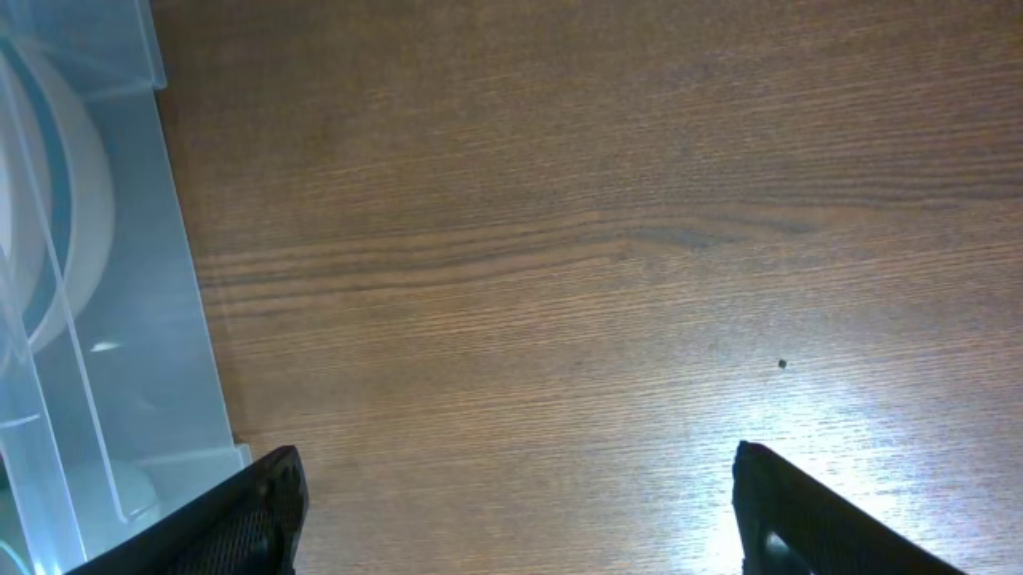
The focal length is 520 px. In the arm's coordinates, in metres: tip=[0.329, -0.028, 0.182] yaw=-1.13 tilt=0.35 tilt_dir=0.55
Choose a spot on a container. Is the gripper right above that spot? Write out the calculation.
Container: pixel (119, 446)
Where the gripper would land: (522, 321)
Offset right in the image ~ -0.237 m
Offset up in the image ~ -0.076 m
Image right, in the arm's axes = (cos(yaw), sin(yaw)) = (cos(-1.13), sin(-1.13)) = (0.427, -0.904)
Image up, in the arm's axes = (-sin(yaw), cos(yaw)) = (0.904, 0.427)
Move = offset right * image right + offset up * image up = -0.237 * (0.427, -0.904) + (-0.076) * (0.904, 0.427) = (-0.170, 0.182) m
New position = tip + move = (0.329, -0.028) + (-0.170, 0.182) = (0.159, 0.154) m
Length of the move = sqrt((-0.170)**2 + 0.182**2) = 0.249 m
Lined up (within 0.02 m)? 0.249 >= 0.02, so no
